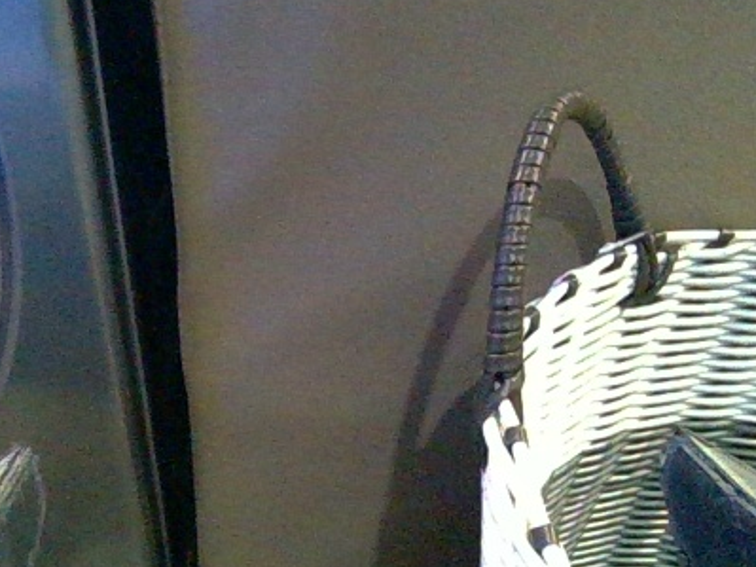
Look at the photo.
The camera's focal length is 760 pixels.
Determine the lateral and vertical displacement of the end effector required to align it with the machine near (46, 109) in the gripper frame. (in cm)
left 10.5; down 2.5
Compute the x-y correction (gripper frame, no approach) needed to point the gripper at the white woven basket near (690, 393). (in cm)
right 21.3; down 17.8
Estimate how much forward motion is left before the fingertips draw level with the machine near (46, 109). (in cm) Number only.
23.9
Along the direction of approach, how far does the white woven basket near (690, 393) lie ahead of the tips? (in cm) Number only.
24.2
